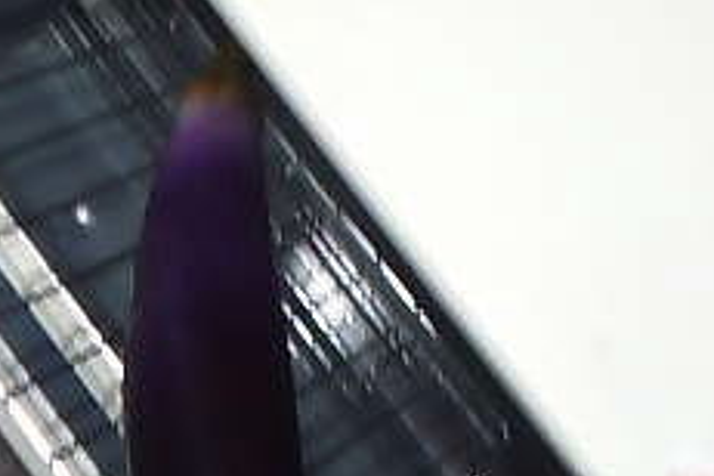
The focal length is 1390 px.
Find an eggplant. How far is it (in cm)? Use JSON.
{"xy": [208, 347], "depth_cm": 40.2}
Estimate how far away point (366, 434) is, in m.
0.520
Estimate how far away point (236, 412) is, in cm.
39.5
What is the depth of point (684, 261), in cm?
38.6
